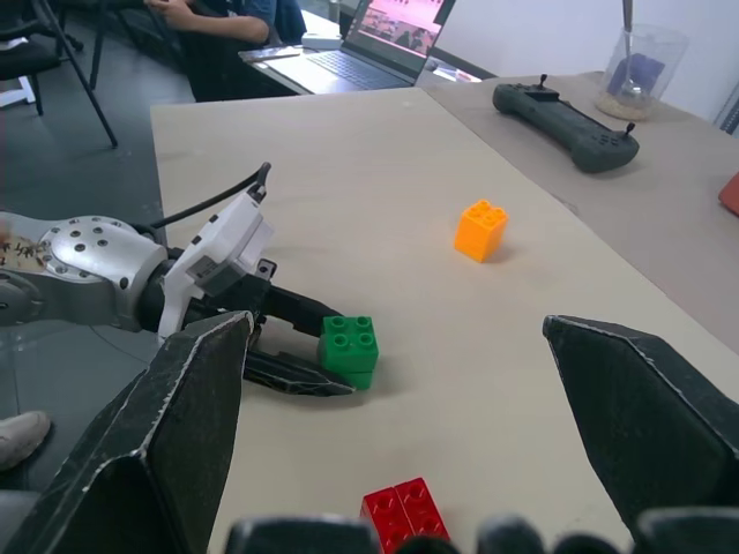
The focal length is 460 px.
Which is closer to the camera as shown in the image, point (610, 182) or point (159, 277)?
point (159, 277)

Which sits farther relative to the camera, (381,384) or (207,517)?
(381,384)

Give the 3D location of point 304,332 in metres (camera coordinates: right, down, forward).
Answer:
(-0.042, 0.036, 0.304)

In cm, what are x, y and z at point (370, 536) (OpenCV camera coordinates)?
(0.0, 2.8, 5.0)

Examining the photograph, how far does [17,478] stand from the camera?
941mm

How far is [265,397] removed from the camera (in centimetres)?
28.2

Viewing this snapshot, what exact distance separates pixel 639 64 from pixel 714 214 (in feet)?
0.949

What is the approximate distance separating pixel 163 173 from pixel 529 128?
1.569 feet

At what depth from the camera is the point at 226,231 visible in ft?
0.762

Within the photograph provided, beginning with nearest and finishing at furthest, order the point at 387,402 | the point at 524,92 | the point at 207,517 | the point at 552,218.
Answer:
the point at 207,517
the point at 387,402
the point at 552,218
the point at 524,92

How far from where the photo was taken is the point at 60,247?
0.843 ft

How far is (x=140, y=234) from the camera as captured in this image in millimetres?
288

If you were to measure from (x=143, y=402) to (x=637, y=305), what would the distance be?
404 mm

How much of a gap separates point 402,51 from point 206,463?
1.194 metres

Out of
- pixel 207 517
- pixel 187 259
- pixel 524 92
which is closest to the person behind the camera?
pixel 207 517

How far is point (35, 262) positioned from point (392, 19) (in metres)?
1.082

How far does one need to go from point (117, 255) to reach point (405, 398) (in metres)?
0.193

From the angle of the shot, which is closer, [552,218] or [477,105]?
[552,218]

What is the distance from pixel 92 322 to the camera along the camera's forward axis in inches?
10.55

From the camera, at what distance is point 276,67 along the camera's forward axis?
112.2cm

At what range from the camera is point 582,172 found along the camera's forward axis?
1.810 ft

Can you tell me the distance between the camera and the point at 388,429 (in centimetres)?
27.4

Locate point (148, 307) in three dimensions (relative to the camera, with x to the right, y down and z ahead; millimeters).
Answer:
(-128, 17, 267)
